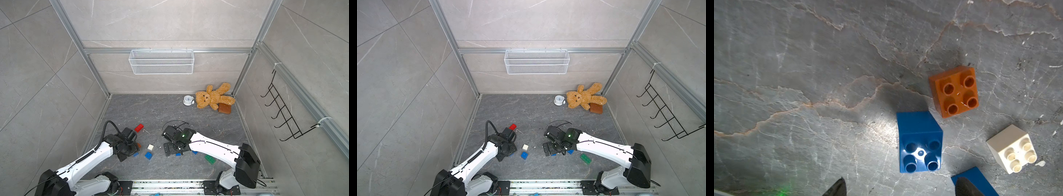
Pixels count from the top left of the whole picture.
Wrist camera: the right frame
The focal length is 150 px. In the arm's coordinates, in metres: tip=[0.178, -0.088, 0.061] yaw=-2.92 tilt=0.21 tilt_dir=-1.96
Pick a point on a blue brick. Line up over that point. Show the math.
Blue brick: pixel (920, 142)
Going straight down, the gripper lands at: (896, 144)
Error right in the image: about 0.014 m
Error up in the image: about 0.025 m
Image right, in the arm's axes = (cos(yaw), sin(yaw)) = (cos(-2.92), sin(-2.92)) = (-0.976, -0.220)
Image up, in the arm's axes = (-sin(yaw), cos(yaw)) = (0.220, -0.976)
Move = error right * image right + error up * image up = 0.014 * (-0.976, -0.220) + 0.025 * (0.220, -0.976) = (-0.008, -0.027) m
New position = tip + move = (0.178, -0.088) + (-0.008, -0.027) = (0.170, -0.115) m
Distance to move = sqrt((-0.008)^2 + (-0.027)^2) = 0.028 m
Already lined up (within 0.02 m)? 0.028 >= 0.02, so no
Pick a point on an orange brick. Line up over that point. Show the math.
Orange brick: pixel (953, 91)
Going straight down, the gripper lands at: (896, 144)
Error right in the image: about 0.041 m
Error up in the image: about 0.054 m
Image right, in the arm's axes = (cos(yaw), sin(yaw)) = (cos(-2.92), sin(-2.92)) = (-0.976, -0.220)
Image up, in the arm's axes = (-sin(yaw), cos(yaw)) = (0.220, -0.976)
Move = error right * image right + error up * image up = 0.041 * (-0.976, -0.220) + 0.054 * (0.220, -0.976) = (-0.028, -0.062) m
New position = tip + move = (0.178, -0.088) + (-0.028, -0.062) = (0.150, -0.150) m
Distance to move = sqrt((-0.028)^2 + (-0.062)^2) = 0.068 m
Already lined up (within 0.02 m)? 0.068 >= 0.02, so no
